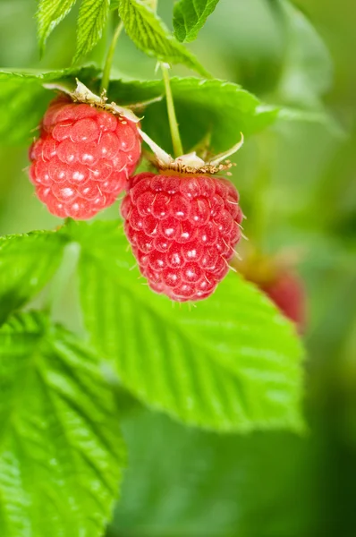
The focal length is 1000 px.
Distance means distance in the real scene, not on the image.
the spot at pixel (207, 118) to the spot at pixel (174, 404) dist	5 centimetres
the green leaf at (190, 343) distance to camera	17 centimetres
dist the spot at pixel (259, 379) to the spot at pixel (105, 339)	3 centimetres
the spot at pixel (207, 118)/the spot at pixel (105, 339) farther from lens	the spot at pixel (105, 339)
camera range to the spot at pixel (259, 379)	18 centimetres
